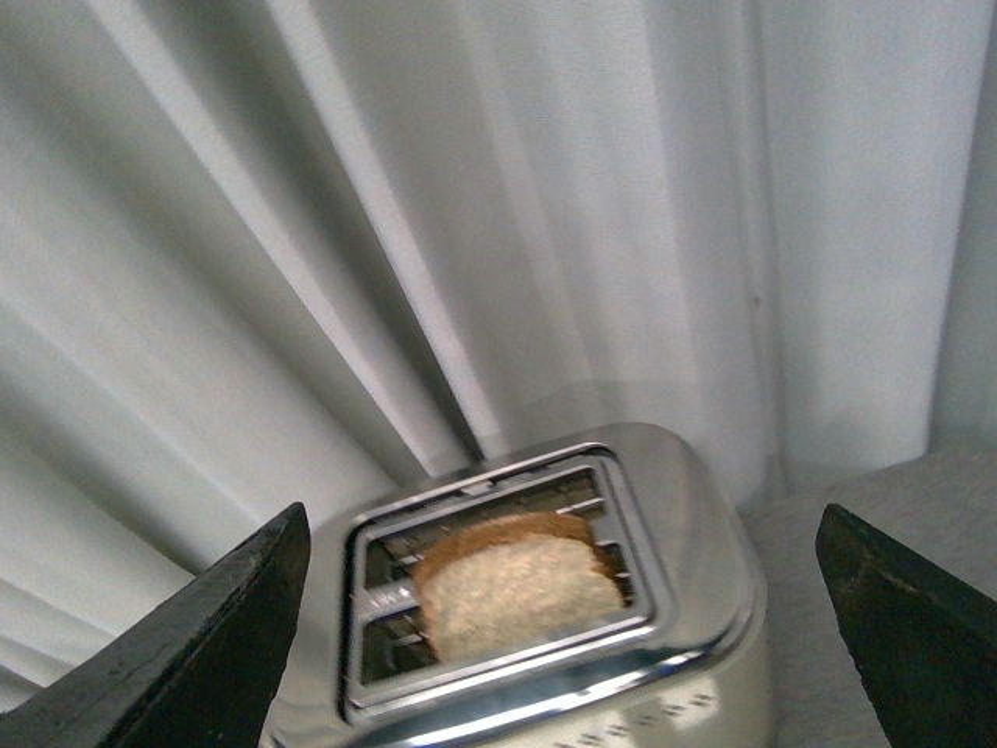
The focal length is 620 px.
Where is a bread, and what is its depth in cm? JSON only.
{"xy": [507, 599], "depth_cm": 29.5}
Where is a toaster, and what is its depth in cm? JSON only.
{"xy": [687, 546], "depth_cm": 29.5}
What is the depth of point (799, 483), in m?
0.52
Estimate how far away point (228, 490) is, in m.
0.43
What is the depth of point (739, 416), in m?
0.47
